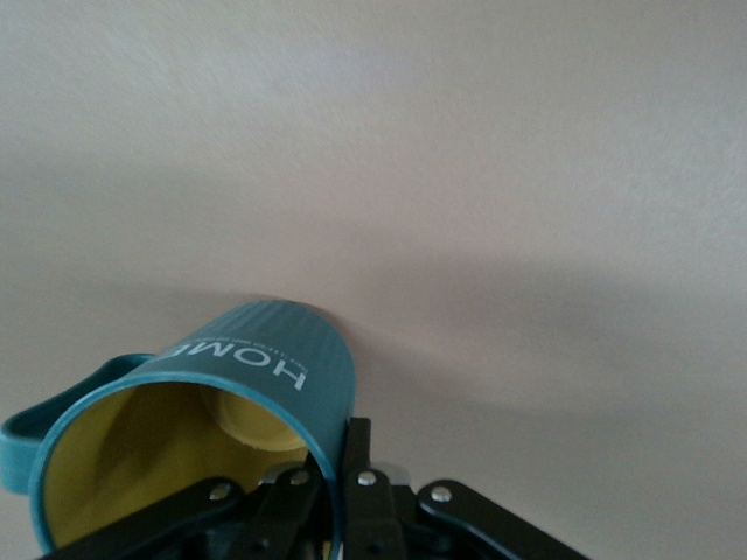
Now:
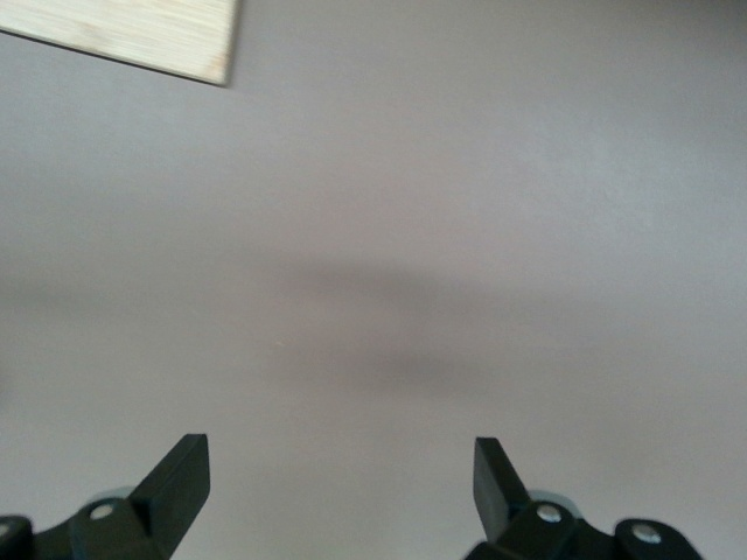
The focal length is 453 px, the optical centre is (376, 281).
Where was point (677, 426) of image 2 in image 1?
out of view
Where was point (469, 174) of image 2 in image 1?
[441, 103]
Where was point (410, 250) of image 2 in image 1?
[309, 267]
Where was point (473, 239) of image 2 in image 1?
[450, 251]
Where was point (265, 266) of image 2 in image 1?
[24, 284]
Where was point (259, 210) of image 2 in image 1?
[0, 173]
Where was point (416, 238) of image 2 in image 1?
[321, 243]
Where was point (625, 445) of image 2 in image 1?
out of view
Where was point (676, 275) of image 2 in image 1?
out of view
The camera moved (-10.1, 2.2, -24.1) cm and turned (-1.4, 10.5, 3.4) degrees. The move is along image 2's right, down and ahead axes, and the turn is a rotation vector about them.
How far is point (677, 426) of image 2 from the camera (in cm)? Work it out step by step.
In image 1: out of view, so can't triangulate
Depth by eye ≈ 54.7 cm
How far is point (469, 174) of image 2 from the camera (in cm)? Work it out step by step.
In image 1: (441, 103)
Lens distortion: small
With the camera's turn undone = (441, 103) rotated by (1.4, -10.5, -3.4) degrees = (347, 90)
Disparity in x = 347 − 469 = -122 px
Pixels from centre = 347 − 376 = -29 px
Depth = (focal length × move right − pixels from centre × move ahead) / disparity = (453 × (-10.1) − (-29) × (-24.1)) / (-122) = (-4575.3 − 698.9) / (-122) = -5274.2 / (-122) = 43.2 cm
